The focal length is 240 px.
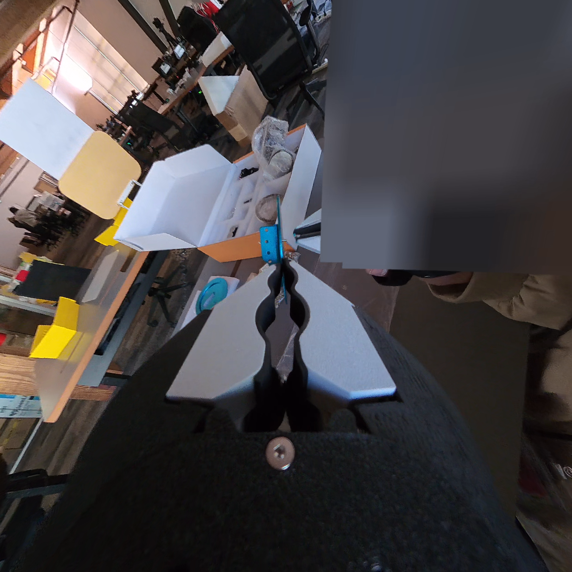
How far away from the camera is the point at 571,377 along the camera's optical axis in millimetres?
242

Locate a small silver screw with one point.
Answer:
(286,239)

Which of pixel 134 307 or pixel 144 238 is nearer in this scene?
pixel 144 238

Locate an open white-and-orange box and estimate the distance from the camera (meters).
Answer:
(185, 198), 0.823 meters

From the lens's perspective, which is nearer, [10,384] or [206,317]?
[206,317]

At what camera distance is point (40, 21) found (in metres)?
4.671

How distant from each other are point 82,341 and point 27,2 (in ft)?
24.925

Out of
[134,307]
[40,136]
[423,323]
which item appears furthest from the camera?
[134,307]

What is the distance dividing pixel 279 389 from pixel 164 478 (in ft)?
1.276

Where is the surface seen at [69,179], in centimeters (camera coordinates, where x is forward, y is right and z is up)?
(99.3, -89.5, 44.0)

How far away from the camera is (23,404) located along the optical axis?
9.889ft

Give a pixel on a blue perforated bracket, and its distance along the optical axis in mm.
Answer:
(268, 245), 150 mm

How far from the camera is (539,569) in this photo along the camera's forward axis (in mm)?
42

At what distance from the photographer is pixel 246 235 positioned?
1.802 ft

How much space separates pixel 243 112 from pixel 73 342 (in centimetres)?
279.2

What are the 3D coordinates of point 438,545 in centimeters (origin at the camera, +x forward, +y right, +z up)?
(3.9, 2.5, -4.2)

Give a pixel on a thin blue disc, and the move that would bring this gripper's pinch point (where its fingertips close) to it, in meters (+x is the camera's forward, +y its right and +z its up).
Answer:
(279, 223), offset (0.001, -0.004, 0.026)

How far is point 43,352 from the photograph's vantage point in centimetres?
120.9

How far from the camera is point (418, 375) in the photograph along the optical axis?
2.76 inches

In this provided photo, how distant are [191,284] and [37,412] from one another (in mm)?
3023

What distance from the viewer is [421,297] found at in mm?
362
